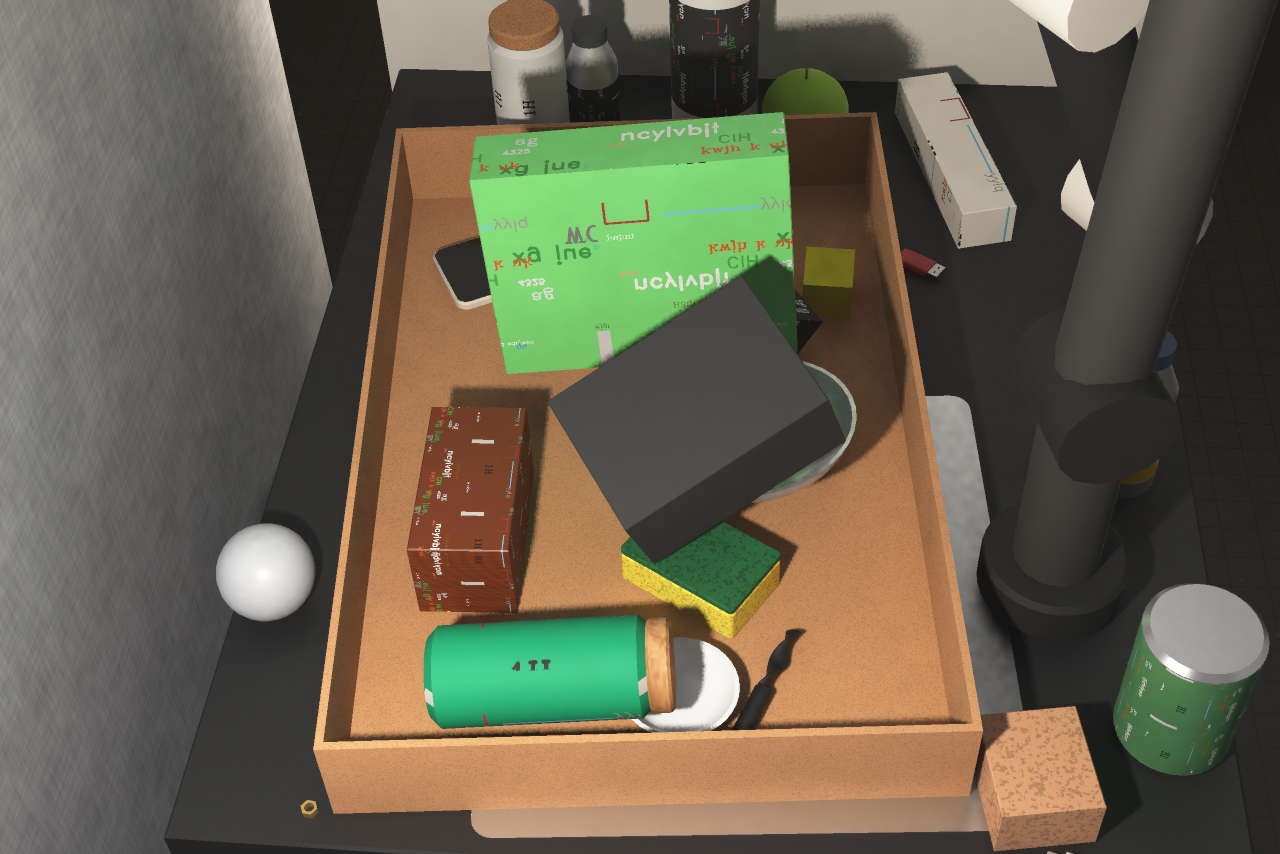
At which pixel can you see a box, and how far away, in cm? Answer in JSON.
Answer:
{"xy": [629, 231], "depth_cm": 118.4}

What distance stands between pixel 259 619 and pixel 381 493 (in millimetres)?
143

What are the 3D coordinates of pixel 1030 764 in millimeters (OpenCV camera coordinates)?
(237, 205, 1043)

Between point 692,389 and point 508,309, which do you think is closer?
point 692,389

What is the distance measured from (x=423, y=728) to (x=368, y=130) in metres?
2.107

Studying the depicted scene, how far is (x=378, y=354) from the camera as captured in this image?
1.277 meters

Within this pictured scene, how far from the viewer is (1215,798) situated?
1073mm

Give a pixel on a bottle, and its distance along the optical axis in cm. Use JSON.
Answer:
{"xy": [592, 73], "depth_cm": 145.4}

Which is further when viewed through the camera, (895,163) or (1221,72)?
(895,163)

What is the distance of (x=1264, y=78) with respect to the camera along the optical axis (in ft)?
10.130

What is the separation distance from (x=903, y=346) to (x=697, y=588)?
0.856 ft

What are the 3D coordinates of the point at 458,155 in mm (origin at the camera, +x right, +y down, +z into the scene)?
(-153, -229, 1449)

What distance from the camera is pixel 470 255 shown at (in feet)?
4.658

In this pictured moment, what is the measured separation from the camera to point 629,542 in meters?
1.177

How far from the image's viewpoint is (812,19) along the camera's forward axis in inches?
60.57

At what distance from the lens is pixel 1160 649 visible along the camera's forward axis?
1.018m

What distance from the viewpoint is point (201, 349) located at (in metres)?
1.459

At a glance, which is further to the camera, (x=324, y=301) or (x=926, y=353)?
(x=324, y=301)

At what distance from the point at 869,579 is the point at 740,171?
29.4 cm
